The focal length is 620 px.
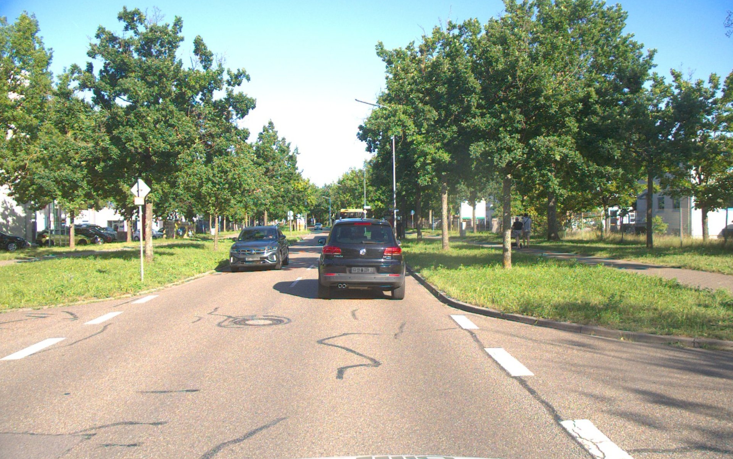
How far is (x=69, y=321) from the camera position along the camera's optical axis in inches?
433

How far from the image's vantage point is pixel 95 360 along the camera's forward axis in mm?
7475

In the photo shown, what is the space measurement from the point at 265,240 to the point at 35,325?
12.7 metres

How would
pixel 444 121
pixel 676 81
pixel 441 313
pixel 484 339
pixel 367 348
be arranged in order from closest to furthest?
pixel 367 348, pixel 484 339, pixel 441 313, pixel 444 121, pixel 676 81

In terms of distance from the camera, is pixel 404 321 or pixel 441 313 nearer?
pixel 404 321

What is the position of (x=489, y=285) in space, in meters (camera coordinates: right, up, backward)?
(2.71, -1.17, -13.63)

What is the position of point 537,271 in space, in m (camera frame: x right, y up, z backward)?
(4.60, -1.08, -16.59)

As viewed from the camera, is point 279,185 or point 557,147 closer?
point 557,147

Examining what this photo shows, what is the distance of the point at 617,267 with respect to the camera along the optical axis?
58.9 feet

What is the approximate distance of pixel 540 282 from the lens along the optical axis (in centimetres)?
1387

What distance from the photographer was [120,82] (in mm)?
24872

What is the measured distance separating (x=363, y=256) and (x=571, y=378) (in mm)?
6186

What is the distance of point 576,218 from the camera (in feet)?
157

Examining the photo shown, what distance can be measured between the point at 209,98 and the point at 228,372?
21.1m

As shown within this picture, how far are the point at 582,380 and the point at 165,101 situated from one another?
72.3 feet

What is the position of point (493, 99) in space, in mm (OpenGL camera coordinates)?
(3507, 3409, -16994)

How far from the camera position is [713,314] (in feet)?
32.6

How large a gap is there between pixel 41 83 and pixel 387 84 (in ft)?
64.1

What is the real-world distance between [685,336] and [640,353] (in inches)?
51.8

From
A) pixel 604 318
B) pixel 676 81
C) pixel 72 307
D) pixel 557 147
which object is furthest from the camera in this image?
pixel 676 81

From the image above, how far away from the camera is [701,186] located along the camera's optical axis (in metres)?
29.3

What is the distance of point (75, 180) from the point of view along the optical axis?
22.5m

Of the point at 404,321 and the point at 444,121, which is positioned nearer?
the point at 404,321
